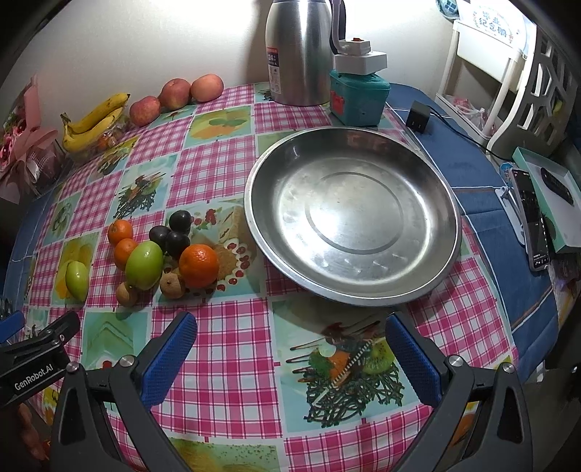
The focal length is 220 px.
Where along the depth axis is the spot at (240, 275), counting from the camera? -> 203 mm
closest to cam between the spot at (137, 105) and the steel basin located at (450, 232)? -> the steel basin located at (450, 232)
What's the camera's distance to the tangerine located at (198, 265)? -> 176 mm
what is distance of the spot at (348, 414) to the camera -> 128 mm
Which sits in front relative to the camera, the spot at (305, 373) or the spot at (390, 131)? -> the spot at (305, 373)
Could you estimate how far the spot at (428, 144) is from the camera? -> 290 mm
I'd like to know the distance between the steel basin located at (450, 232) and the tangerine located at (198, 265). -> 245 mm
